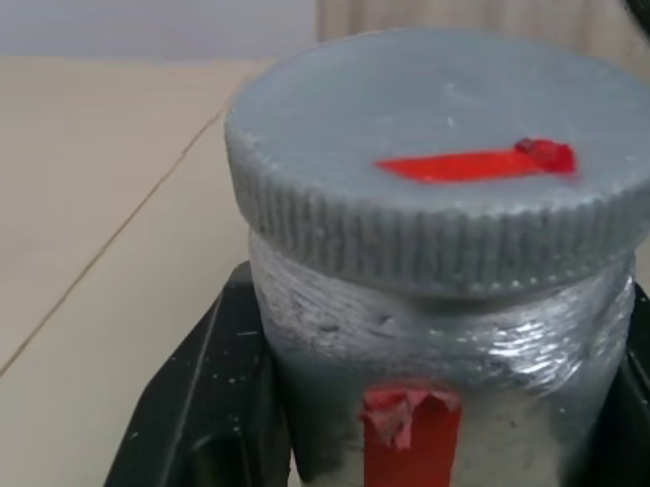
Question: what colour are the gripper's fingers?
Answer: the gripper's fingers are black.

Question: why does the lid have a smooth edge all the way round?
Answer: it doesn't, the edge is ridged

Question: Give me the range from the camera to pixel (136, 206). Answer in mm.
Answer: 386 mm

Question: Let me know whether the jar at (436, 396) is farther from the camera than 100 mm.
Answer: No

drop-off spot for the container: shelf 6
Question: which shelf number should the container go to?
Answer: it should go to shelf 6.

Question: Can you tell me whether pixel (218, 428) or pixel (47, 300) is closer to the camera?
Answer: Pixel (218, 428)

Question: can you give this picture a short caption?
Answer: a lidded container held in a gripper

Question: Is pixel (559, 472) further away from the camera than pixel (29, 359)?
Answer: No

